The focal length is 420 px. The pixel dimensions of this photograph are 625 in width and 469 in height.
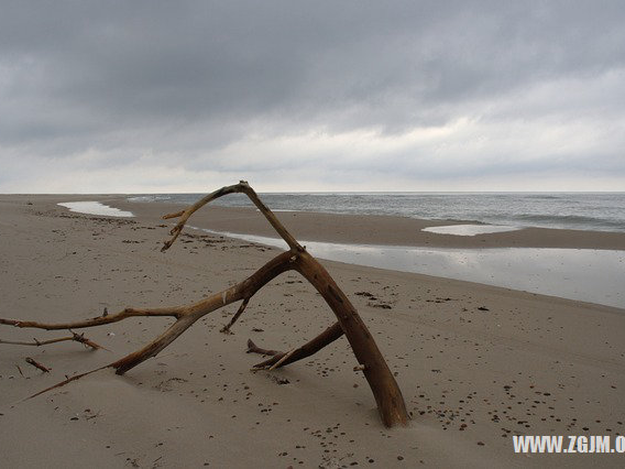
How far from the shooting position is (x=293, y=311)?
7036 mm

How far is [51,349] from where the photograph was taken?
4.98 m

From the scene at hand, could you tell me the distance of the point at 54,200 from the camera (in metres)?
60.8

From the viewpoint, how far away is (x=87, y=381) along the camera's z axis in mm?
3903

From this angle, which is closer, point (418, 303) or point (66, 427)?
point (66, 427)

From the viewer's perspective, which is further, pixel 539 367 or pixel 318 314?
pixel 318 314

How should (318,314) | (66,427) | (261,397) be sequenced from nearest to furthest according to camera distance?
(66,427)
(261,397)
(318,314)

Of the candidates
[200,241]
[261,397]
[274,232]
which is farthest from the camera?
[274,232]

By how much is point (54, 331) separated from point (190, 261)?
5760mm

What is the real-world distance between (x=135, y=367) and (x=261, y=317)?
2433mm

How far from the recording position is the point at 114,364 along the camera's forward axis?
12.9 ft

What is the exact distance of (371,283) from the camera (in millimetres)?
9459

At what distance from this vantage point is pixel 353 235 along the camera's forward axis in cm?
2043

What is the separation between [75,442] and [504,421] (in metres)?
3.44

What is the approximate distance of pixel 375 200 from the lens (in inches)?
2711

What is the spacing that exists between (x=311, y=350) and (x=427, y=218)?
92.6ft

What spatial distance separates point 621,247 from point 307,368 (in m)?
17.1

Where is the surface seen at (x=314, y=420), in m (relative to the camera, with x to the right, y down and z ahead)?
(0.01, 1.56, 3.53)

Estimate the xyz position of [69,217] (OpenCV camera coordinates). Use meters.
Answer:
(-14.34, -1.00, 25.10)

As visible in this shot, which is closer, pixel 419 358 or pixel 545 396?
pixel 545 396

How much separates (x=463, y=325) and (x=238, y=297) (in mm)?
4112

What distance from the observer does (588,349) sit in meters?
5.57

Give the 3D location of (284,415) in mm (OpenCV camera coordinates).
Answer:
(-238, 1543, 3589)
